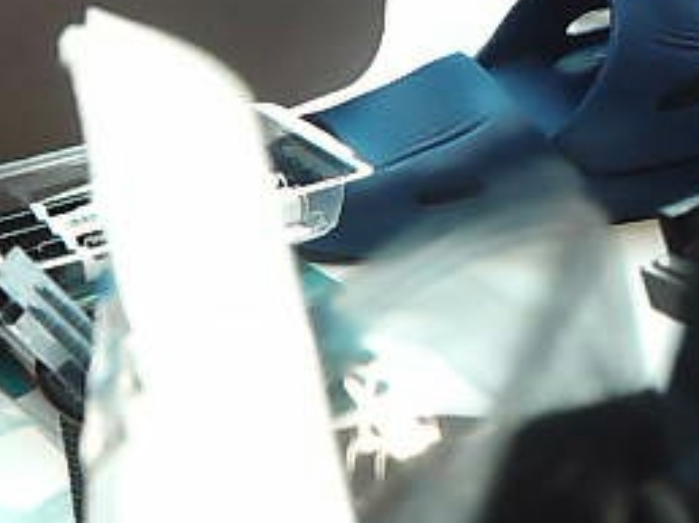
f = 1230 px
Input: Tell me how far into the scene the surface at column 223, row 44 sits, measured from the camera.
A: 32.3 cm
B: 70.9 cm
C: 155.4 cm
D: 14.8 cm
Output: B
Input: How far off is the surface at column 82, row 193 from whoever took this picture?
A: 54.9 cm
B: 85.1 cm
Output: A
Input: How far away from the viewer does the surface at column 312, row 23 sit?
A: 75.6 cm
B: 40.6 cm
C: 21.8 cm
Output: A
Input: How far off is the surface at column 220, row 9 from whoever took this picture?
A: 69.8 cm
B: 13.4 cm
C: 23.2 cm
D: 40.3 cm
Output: A
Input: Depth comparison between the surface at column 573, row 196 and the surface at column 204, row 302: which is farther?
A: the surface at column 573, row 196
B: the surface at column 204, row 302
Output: A
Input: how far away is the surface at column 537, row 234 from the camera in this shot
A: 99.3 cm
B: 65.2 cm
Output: B
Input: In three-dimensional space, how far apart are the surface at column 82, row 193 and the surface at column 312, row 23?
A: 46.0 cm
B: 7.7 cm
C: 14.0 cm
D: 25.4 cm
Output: D
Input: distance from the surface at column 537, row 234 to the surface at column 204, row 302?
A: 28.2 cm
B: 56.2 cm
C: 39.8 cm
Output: B
